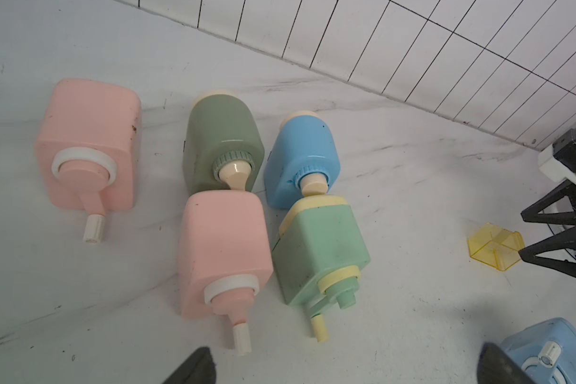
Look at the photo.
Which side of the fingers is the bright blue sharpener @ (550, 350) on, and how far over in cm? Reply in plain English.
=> My estimate is 17.8 centimetres to the right.
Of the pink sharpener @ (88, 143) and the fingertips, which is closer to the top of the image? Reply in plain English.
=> The pink sharpener @ (88, 143) is closer to the top edge than the fingertips.
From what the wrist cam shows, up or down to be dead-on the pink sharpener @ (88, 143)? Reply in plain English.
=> Up, in the image.
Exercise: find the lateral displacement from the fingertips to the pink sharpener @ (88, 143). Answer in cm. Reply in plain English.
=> Estimate: 16.1 centimetres to the left.
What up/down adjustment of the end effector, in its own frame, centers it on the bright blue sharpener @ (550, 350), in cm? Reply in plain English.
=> Go 15.1 centimetres down.
